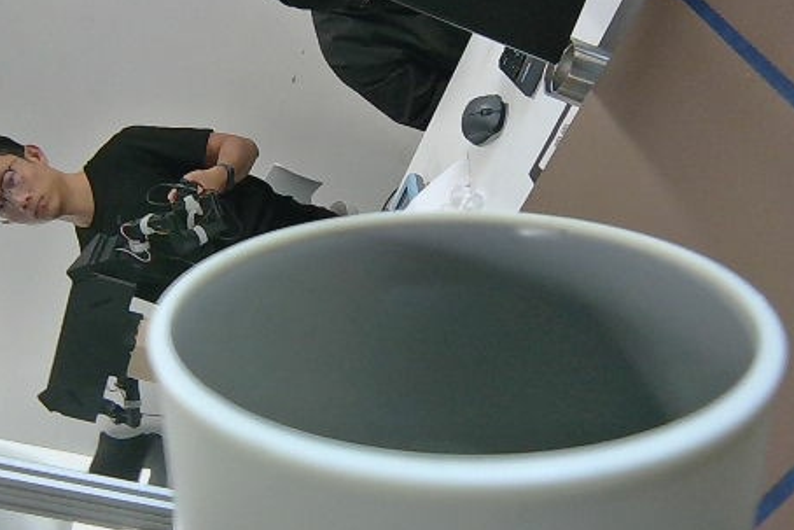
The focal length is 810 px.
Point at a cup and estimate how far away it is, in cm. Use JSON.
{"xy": [457, 431], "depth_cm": 15.0}
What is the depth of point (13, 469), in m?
0.929
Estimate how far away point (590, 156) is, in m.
0.688
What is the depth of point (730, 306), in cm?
12.3
